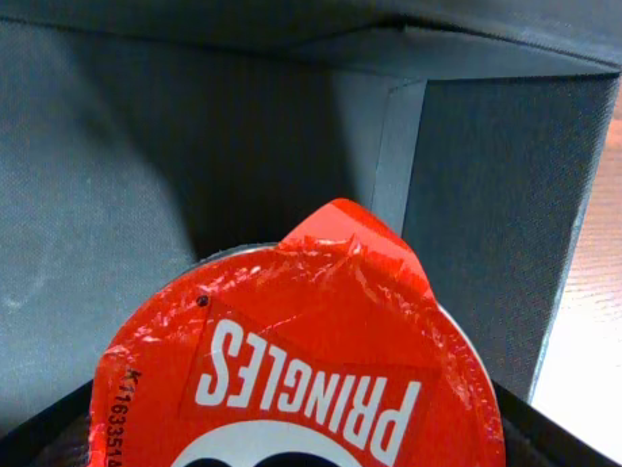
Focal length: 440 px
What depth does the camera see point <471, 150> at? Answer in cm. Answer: 16.4
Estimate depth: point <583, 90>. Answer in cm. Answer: 12.6
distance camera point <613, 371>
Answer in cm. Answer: 35.8
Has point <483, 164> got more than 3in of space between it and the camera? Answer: yes
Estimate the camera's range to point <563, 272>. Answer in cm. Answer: 13.6
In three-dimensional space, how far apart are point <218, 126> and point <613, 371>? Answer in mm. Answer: 373
